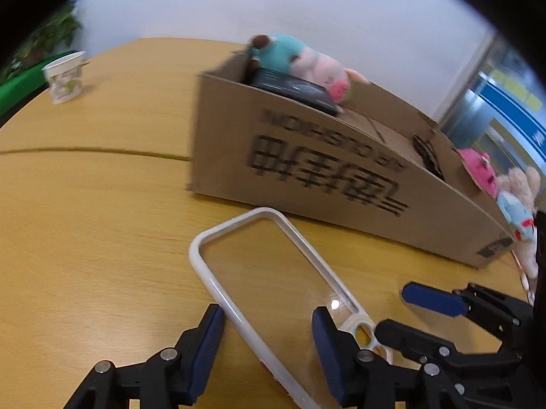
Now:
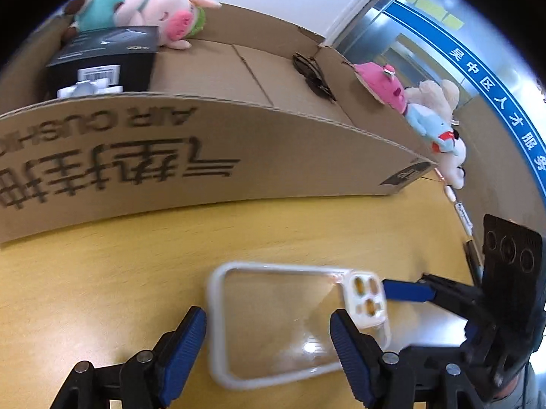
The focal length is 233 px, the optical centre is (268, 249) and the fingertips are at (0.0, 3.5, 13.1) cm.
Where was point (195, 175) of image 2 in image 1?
[382, 208]
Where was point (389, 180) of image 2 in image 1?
[482, 251]
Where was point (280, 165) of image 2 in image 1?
[425, 218]
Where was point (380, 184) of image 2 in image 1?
[475, 253]
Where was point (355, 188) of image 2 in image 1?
[458, 253]
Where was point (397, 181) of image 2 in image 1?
[487, 253]
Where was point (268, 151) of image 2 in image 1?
[423, 206]
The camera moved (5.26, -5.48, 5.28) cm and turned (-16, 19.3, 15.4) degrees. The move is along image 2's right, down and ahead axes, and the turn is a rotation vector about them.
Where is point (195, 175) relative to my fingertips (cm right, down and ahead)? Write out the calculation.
In image 1: (382, 208)
Lens distortion: too large to triangulate
Depth by eye ~ 11.1 cm
Right of the camera ~ -3.7 cm
Down from the camera ~ -3.8 cm
From the fingertips = (right, down, depth) - fingertips = (-3.7, -3.8, 11.1) - (0.0, 3.5, 13.1) = (-3.7, -7.3, -2.0) cm
Would closing now pinch that exact spot? no
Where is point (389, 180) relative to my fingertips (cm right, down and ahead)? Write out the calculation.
In image 1: (482, 251)
Lens distortion: too large to triangulate
Depth by eye ~ 21.8 cm
Right of the camera ~ 13.1 cm
Down from the camera ~ -7.5 cm
From the fingertips = (right, down, depth) - fingertips = (13.1, -7.5, 21.8) - (0.0, 3.5, 13.1) = (13.1, -11.0, 8.7) cm
Would closing now pinch that exact spot? no
